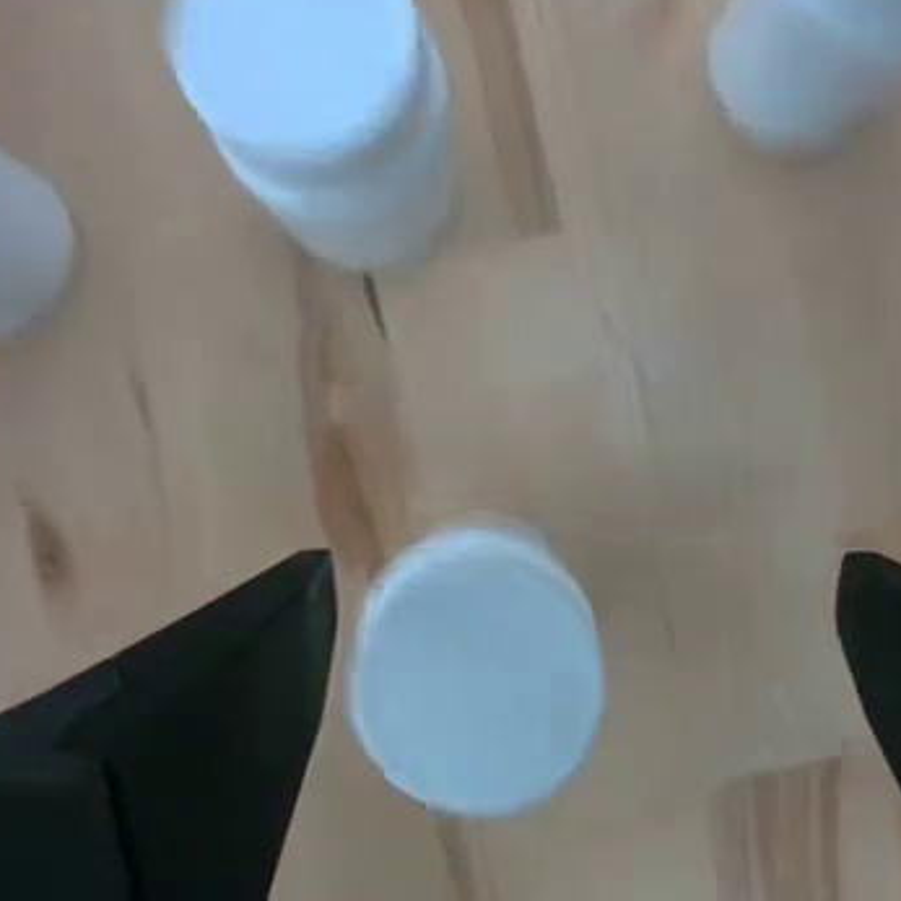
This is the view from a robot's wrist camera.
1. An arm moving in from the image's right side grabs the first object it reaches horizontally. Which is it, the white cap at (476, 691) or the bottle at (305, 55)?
the white cap
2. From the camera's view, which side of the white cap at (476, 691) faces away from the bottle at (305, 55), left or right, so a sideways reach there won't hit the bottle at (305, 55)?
right
